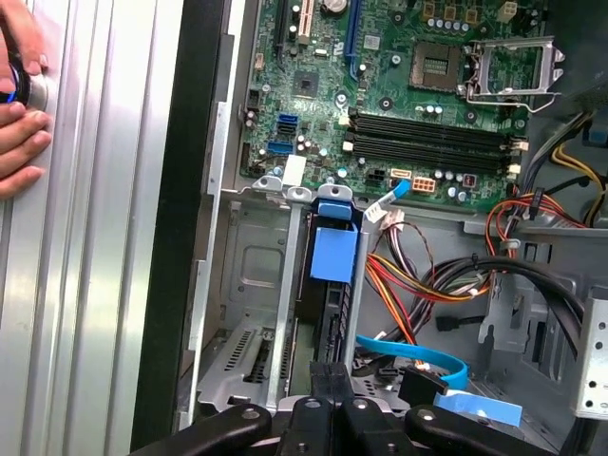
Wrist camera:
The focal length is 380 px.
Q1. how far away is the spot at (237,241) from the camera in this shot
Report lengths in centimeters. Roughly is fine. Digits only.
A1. 35

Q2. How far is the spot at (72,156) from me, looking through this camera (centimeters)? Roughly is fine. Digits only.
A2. 35

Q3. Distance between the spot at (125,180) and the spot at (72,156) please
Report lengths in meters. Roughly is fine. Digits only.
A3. 0.06

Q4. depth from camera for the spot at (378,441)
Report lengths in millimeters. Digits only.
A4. 84

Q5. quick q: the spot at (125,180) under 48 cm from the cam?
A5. yes

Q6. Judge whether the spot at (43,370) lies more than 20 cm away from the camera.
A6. yes

